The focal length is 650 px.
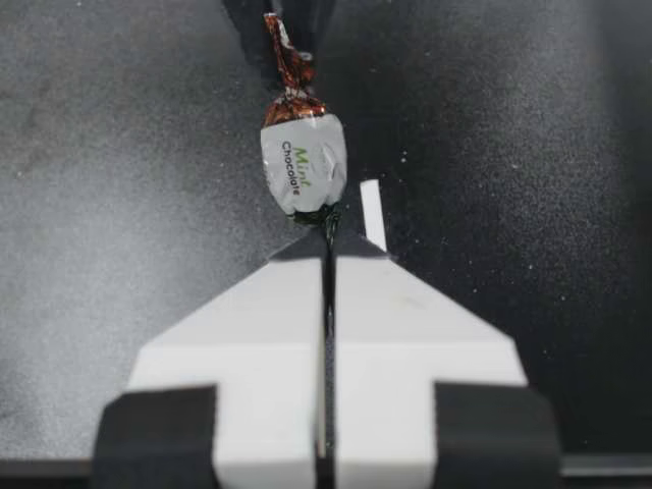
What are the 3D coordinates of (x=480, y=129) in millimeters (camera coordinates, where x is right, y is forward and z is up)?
(81, 333, 64)

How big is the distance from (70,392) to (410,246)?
0.187 meters

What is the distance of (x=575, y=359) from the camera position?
0.982 feet

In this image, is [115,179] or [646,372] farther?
[115,179]

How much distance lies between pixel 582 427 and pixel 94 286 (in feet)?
0.821

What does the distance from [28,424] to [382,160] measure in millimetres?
226

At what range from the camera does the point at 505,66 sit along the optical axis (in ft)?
1.115

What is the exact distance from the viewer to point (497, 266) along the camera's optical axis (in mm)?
315

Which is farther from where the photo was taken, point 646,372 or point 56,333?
point 56,333

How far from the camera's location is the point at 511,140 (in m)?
0.330

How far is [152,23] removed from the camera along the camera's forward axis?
1.239 feet

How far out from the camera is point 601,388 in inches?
11.60

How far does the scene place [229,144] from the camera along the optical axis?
1.153 ft

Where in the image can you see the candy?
[303,163]

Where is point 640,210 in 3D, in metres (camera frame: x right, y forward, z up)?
(0.153, 0.312, 0.021)

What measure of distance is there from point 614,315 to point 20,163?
1.061ft

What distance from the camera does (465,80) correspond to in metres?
0.341
